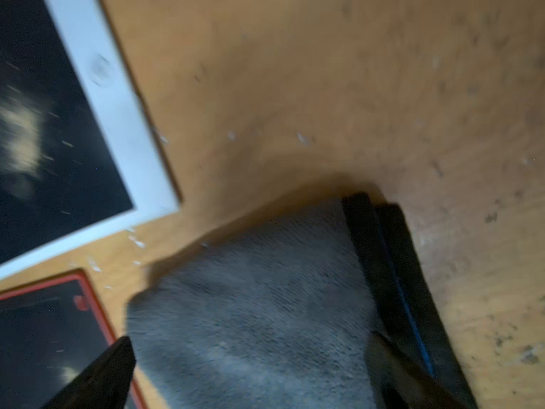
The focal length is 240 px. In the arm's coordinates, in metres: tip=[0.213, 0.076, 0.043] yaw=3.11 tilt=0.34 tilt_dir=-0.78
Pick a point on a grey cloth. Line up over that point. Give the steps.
Grey cloth: pixel (250, 329)
Going straight down, the gripper lands at: (256, 305)
Gap right in the picture: about -0.003 m
Gap up in the picture: about -0.013 m
Picture right, in the arm's axes = (cos(yaw), sin(yaw)) = (cos(3.11), sin(3.11)) = (-1.000, 0.032)
Picture up, in the arm's axes = (-sin(yaw), cos(yaw)) = (-0.032, -1.000)
Move = gap right * picture right + gap up * picture up = -0.003 * (-1.000, 0.032) + (-0.013) * (-0.032, -1.000) = (0.003, 0.013) m
Target = tip + move = (0.213, 0.076) + (0.003, 0.013) = (0.216, 0.089) m
Length of the move = sqrt(0.003^2 + 0.013^2) = 0.013 m
Lined up to begin with (within 0.02 m)? 0.013 < 0.02, so yes
